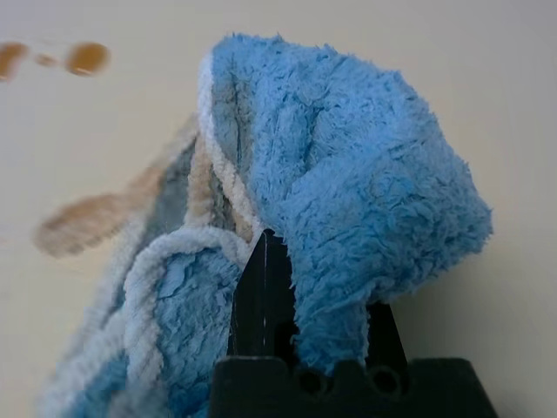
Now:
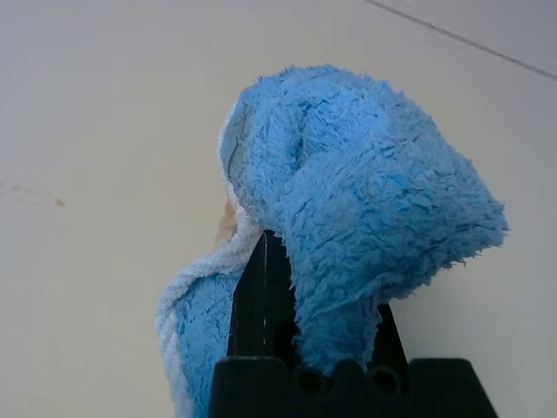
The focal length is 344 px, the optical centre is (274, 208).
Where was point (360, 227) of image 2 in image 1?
moved
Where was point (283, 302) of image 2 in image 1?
on the gripper
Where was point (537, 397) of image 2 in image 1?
out of view
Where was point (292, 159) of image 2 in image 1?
moved
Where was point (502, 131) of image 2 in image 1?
out of view
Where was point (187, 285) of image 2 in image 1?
moved
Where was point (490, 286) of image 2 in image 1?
out of view
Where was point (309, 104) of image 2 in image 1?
moved
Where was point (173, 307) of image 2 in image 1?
moved
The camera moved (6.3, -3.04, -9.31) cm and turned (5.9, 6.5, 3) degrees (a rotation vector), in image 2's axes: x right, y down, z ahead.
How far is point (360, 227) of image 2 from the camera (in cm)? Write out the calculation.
Match in image 1: it moved, so can't triangulate
Depth ≈ 7.9 cm
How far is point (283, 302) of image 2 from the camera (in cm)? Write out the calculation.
Match in image 1: it moves with the camera, so can't triangulate
Depth ≈ 8.5 cm
